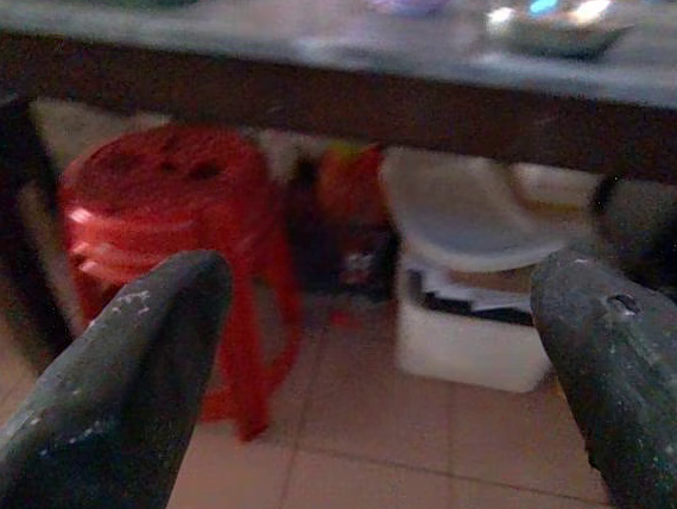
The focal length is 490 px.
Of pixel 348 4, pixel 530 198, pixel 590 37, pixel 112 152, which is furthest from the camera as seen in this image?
pixel 530 198

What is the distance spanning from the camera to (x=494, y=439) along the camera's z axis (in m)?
0.906

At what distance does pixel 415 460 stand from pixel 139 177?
0.671 metres

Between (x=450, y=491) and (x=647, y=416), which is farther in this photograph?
(x=450, y=491)

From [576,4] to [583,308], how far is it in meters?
0.462

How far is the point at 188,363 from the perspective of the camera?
3.05 inches

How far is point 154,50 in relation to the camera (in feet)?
1.267

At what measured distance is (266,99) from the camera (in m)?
0.411

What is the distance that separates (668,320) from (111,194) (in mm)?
654

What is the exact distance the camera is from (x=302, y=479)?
2.776ft

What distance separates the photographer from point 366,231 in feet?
3.429

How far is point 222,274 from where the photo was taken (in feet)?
0.316

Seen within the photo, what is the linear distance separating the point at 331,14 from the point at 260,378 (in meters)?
0.582

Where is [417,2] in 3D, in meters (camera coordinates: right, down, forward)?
(0.072, -0.230, 0.430)

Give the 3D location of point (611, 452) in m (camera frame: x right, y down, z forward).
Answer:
(0.040, 0.029, 0.069)

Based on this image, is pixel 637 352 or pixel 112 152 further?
pixel 112 152

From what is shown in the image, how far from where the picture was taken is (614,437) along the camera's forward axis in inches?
2.68

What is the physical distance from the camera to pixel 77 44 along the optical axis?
1.301 ft

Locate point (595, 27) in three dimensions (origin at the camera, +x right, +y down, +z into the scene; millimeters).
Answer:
(199, -175, 358)

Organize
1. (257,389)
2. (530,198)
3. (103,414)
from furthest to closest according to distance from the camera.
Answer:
(530,198), (257,389), (103,414)

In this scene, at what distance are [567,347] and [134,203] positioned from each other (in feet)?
1.997

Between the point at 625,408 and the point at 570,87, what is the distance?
34.2cm
